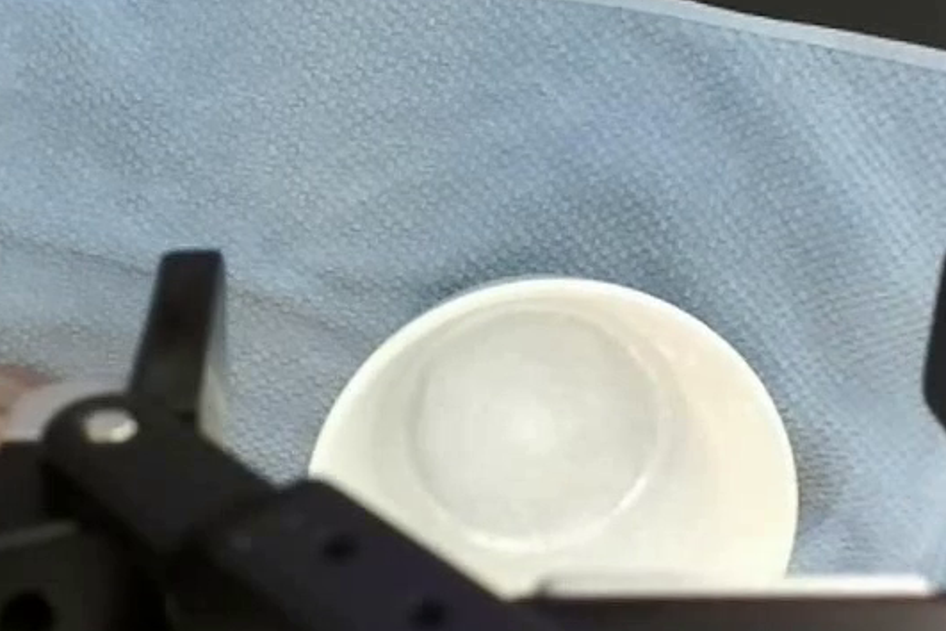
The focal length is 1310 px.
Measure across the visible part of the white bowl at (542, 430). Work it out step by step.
Real size ≈ 15.2 cm
Edges: (315, 446), (783, 424)
Size in pixels = √((783 - 315)² + (446 - 424)²) = 469 px
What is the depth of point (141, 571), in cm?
10.3
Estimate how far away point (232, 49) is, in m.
0.470
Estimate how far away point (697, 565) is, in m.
0.469
